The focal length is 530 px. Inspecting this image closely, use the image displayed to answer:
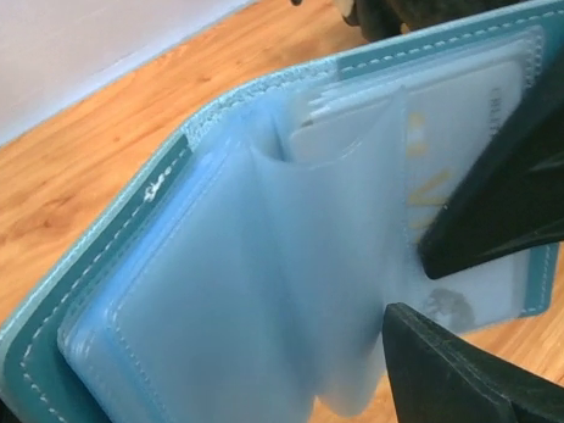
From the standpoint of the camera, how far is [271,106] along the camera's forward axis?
0.113 m

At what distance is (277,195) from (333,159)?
0.015m

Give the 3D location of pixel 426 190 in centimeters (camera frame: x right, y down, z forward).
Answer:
(3.6, -0.5, 13.4)

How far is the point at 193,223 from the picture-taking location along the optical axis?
9.6 cm

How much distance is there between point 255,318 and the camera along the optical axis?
116 millimetres

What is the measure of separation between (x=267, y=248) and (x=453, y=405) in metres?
0.050

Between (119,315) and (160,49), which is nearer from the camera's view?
(119,315)

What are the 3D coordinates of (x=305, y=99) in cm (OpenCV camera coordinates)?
(0.5, -2.4, 11.4)

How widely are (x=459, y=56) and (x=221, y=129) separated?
0.054 metres

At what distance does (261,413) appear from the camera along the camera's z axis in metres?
0.122

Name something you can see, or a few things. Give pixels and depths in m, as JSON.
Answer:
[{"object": "holder", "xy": [245, 312], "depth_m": 0.113}, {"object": "pale card", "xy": [452, 131], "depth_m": 0.126}]

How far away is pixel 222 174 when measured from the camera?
0.103 m

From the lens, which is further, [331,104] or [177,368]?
[331,104]

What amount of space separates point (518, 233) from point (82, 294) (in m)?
0.110

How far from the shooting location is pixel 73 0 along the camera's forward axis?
2.120ft

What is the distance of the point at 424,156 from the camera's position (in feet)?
0.420

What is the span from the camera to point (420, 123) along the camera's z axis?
0.402 feet

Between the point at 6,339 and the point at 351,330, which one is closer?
the point at 6,339
